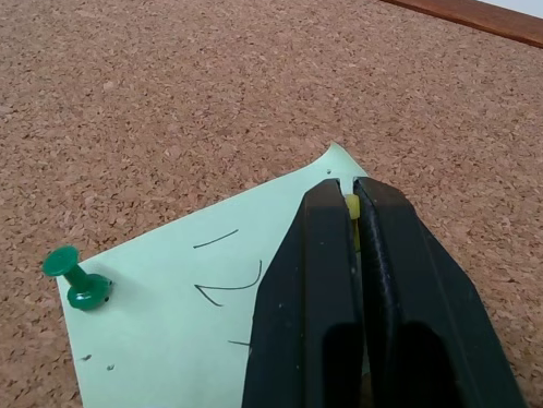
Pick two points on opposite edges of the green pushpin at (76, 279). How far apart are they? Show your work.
Real size ≈ 1.5 cm
Endpoints: (49, 254), (102, 303)
Size in the image = √((102 - 49)² + (303 - 254)²) = 72 px
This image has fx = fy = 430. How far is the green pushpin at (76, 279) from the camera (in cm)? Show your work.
Distance = focal length × real size / size in the image = 430 × 1.5 / 72 = 9.0 cm
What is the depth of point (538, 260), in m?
0.100
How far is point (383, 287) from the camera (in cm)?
6.5
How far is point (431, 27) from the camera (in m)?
0.165
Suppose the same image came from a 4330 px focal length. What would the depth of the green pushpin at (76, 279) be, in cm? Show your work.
Distance = focal length × real size / size in the image = 4330 × 1.5 / 72 = 90.2 cm
